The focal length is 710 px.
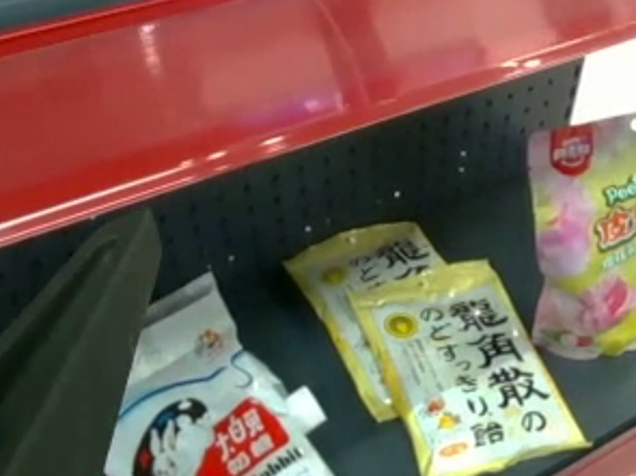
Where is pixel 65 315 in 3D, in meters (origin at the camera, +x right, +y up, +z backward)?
(-0.035, -0.011, -0.102)

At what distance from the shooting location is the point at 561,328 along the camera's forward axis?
0.56m

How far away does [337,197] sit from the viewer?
2.105 feet

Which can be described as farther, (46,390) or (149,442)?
(149,442)

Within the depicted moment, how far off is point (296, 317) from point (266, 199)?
0.343 feet

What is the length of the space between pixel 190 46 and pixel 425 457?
409mm

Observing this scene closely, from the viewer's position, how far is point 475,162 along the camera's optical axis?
69.7 cm

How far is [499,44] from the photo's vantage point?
0.603ft

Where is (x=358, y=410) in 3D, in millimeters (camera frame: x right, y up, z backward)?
(32, -134, -543)

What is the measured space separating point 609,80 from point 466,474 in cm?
44.7

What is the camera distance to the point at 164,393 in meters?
0.51

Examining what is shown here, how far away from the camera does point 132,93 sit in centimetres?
15.6

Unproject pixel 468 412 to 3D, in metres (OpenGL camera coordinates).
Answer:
(0.112, -0.130, -0.512)

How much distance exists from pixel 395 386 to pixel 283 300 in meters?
0.14

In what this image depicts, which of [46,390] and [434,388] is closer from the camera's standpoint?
[46,390]

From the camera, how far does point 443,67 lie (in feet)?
0.59

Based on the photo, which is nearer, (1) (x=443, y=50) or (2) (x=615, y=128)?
(1) (x=443, y=50)

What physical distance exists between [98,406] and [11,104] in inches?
2.94

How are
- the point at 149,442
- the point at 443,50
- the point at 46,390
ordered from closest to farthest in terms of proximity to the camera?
the point at 46,390 → the point at 443,50 → the point at 149,442

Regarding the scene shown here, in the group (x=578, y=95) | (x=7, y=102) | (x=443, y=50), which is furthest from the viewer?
(x=578, y=95)

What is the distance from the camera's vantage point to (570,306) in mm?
536

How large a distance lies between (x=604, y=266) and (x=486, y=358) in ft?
0.38

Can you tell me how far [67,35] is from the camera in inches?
5.85
